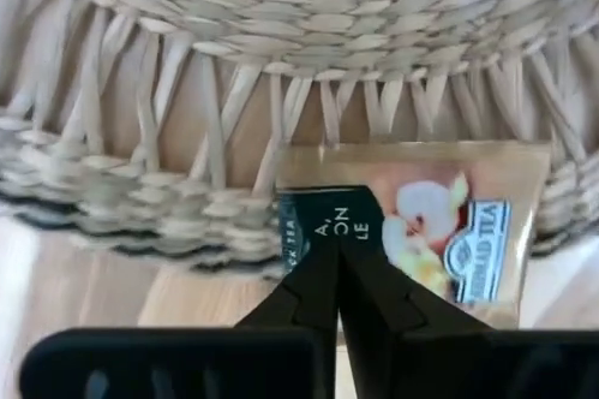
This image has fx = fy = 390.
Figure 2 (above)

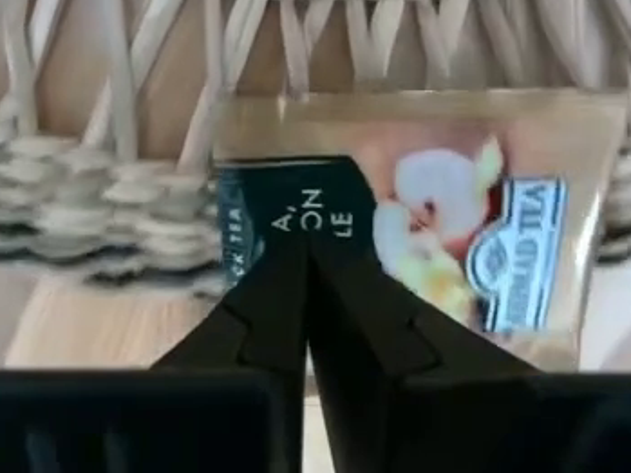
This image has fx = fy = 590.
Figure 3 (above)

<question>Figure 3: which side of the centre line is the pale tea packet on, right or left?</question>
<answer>Right</answer>
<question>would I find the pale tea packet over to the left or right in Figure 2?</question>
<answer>Right</answer>
